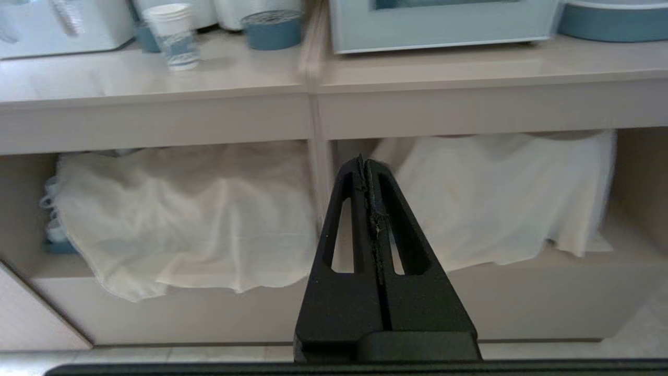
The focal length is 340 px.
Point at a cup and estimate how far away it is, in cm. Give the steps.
Position in the image: (172, 36)
Edge pixels: (155, 40), (193, 34)
Size in pixels = √((193 − 155)² + (40 − 34)²) = 38 px
Real size ≈ 6.5 cm
Distance = focal length × real size / size in pixels = 340 × 6.5 / 38 = 58.2 cm
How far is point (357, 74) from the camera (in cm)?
55.6
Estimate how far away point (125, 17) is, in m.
0.790
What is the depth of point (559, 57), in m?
0.570
